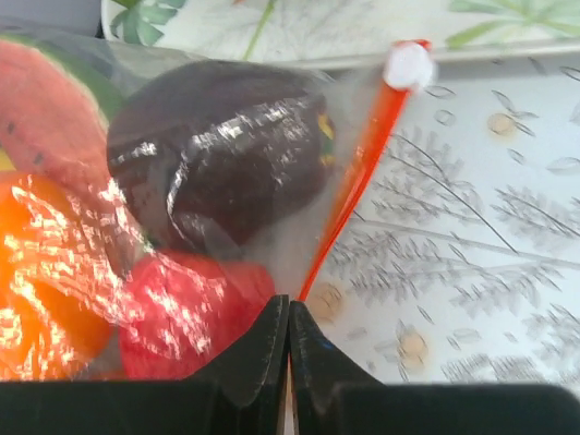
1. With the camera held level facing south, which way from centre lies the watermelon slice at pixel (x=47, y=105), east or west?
east
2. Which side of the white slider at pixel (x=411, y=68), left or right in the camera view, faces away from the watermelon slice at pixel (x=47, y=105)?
right
